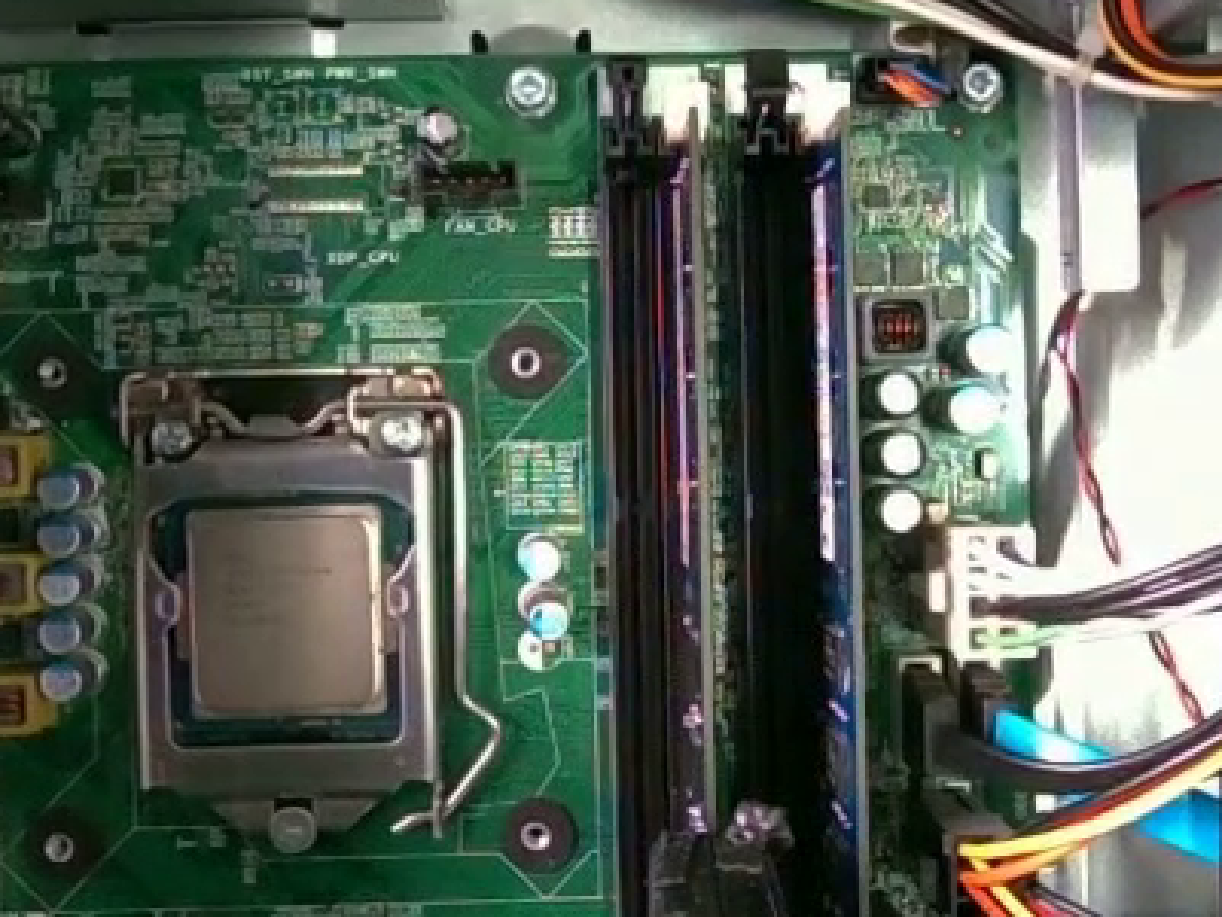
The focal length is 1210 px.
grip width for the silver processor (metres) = 0.029
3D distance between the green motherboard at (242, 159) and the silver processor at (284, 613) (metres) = 0.072
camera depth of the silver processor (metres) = 0.186
